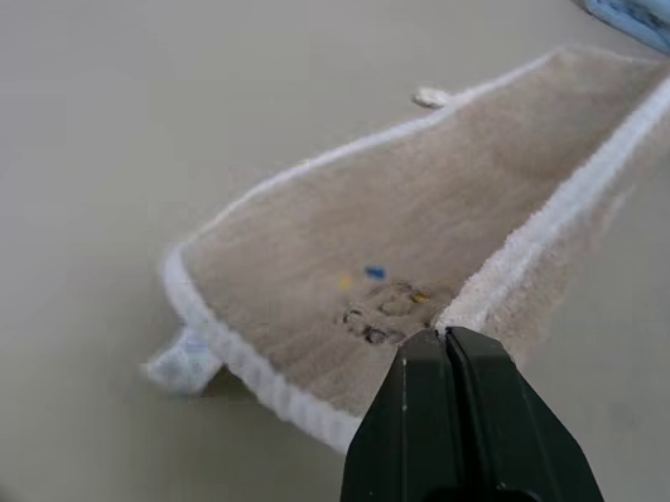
the small white loop tag measured width: 2.6cm
the small white loop tag distance from viewpoint: 20.7cm
